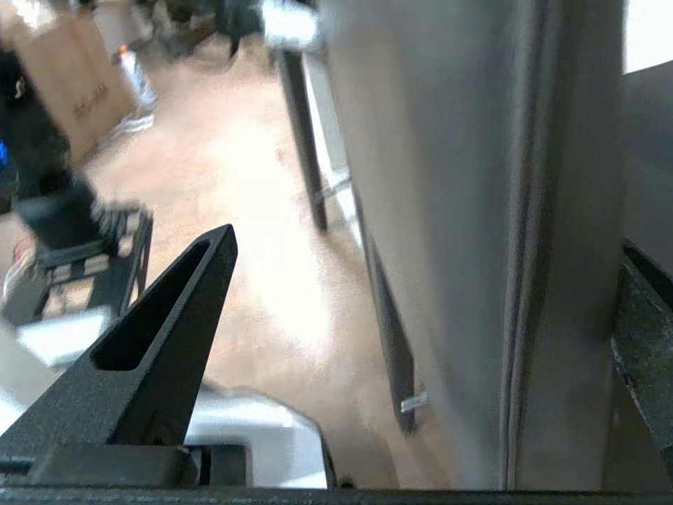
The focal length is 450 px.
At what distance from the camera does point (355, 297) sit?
1.059 meters

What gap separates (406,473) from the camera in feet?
2.412

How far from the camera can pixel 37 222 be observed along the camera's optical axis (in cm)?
57.5

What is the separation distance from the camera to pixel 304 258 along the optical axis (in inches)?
47.15

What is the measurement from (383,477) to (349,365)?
0.235m

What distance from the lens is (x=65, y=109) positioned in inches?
74.99

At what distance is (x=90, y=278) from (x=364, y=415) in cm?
50.7

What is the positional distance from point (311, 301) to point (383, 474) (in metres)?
0.440

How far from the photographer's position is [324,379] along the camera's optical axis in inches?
35.85

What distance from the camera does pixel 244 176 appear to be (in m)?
1.602

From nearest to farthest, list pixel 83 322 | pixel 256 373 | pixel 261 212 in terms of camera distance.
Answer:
pixel 83 322 → pixel 256 373 → pixel 261 212

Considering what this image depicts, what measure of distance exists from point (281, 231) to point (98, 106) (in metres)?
1.294

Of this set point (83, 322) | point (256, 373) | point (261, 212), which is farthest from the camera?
point (261, 212)

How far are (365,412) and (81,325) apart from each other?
1.650 feet

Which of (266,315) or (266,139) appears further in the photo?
(266,139)

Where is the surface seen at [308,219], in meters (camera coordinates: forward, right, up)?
(1.325, -0.076, 0.095)

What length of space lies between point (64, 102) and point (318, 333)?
1.582 m

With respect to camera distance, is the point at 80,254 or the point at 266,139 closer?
the point at 80,254

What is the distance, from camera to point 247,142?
1.805 metres

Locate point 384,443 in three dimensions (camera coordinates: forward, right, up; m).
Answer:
(0.782, 0.085, -0.333)

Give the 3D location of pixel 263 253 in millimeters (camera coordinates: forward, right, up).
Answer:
(1250, -193, -2)

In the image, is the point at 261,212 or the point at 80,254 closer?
the point at 80,254

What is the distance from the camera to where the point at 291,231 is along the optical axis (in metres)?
1.300
